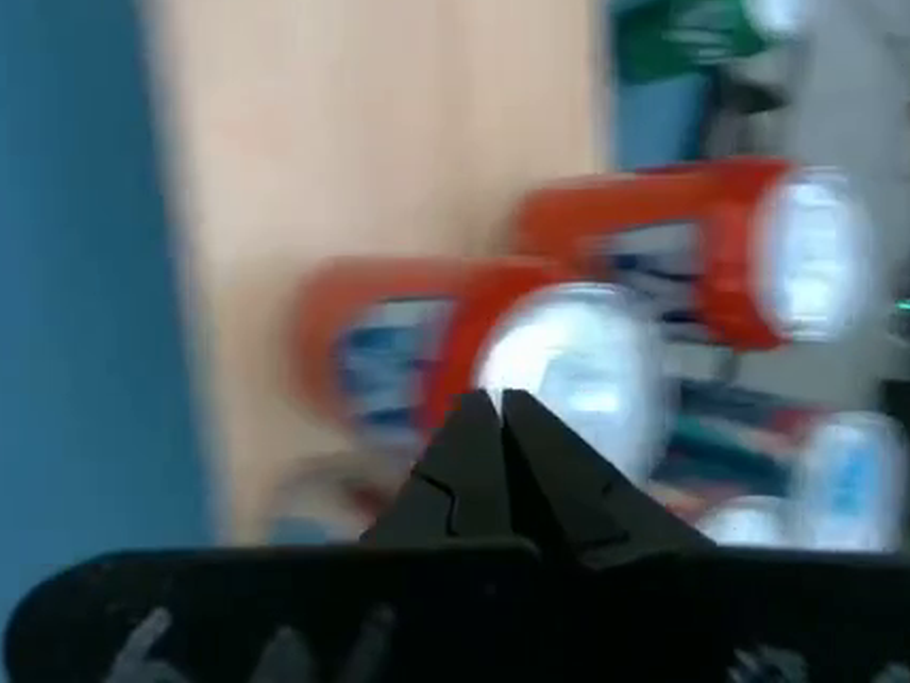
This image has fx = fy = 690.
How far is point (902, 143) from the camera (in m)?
2.326
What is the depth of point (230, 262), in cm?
23.6
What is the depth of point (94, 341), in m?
0.344
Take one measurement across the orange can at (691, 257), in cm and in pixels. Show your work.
Physical size ~ 5.8 cm
Edge pixels: (691, 164), (691, 339)
Size in the image = 339 - 164 = 175 px
